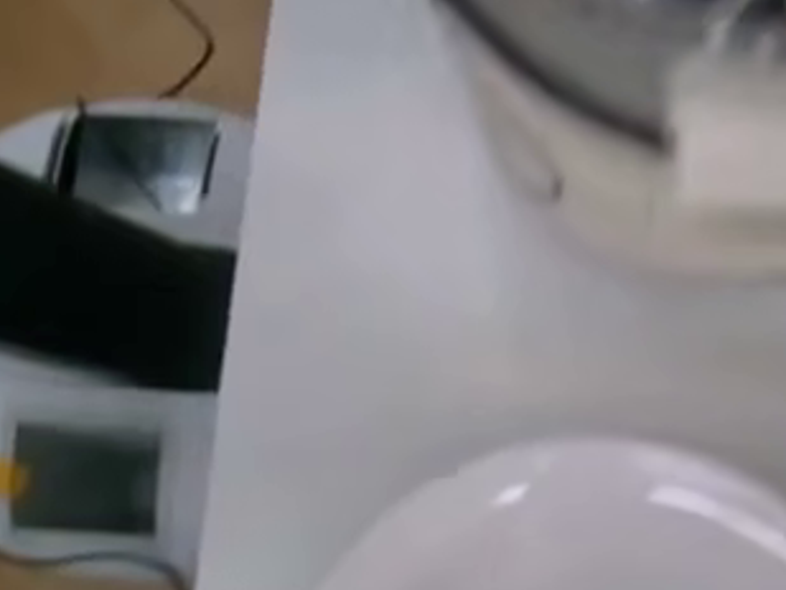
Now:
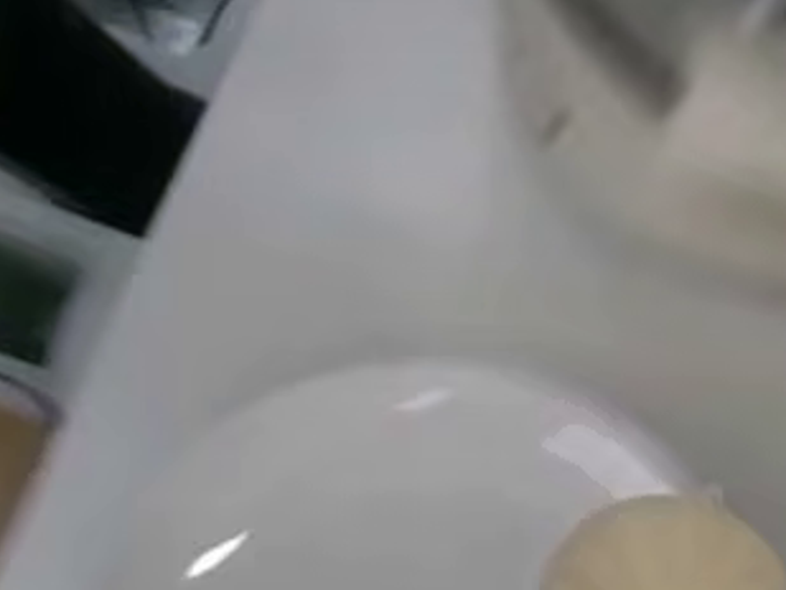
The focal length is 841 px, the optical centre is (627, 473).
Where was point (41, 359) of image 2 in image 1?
[152, 529]
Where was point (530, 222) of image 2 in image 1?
[563, 287]
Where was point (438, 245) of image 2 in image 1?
[485, 336]
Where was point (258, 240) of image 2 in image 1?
[320, 384]
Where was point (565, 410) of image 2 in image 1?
[651, 459]
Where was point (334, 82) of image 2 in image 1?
[345, 214]
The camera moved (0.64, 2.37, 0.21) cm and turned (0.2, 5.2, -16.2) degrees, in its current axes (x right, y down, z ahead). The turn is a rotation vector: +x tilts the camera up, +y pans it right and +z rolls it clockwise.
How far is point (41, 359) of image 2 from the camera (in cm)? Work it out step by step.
In image 1: (152, 529)
Lens distortion: too large to triangulate
Estimated depth ~ 85.8 cm
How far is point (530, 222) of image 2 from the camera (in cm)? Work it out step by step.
In image 1: (563, 287)
Lens distortion: small
Corrected for the turn = (563, 287) rotated by (-0.2, -5.2, 16.2) degrees = (541, 267)
Shift in y = 267 - 222 = 45 px
Pixels from centre = 267 - 473 = -206 px
Depth = (focal length * move down - pixels from centre * move ahead) / shift = (841 * 2.37 - (-206) * 0.21) / 45 = (1993.17 - (-43.26)) / 45 = 2036.43 / 45 = 45.3 cm
